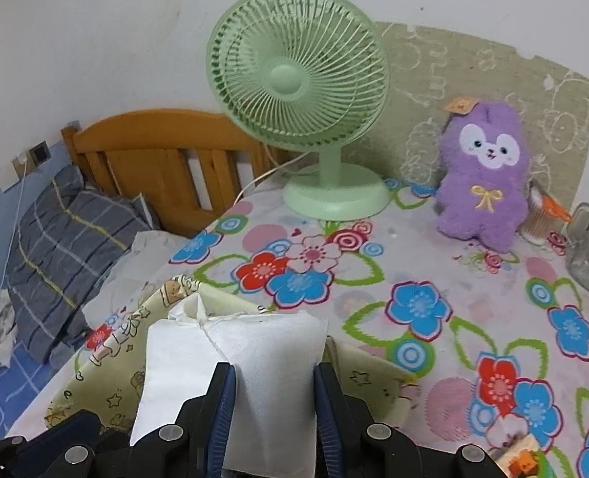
- Farther one, the surface at 19,412 or the surface at 504,131?
- The surface at 19,412 is deeper.
- How far into the scene is the surface at 378,304, counting from the camera?
- The camera is 327mm from the surface at 378,304.
- the surface at 399,446 vs the surface at 12,337, which is further away
- I'd go with the surface at 12,337.
- Compute the depth of the surface at 247,356 in camera coordinates.
- I'd say 118mm.
- The surface at 143,82: more than 500mm from the lens or not?
- Yes.
- Can you measure the surface at 504,131 to the surface at 399,446?
- Approximately 458mm.
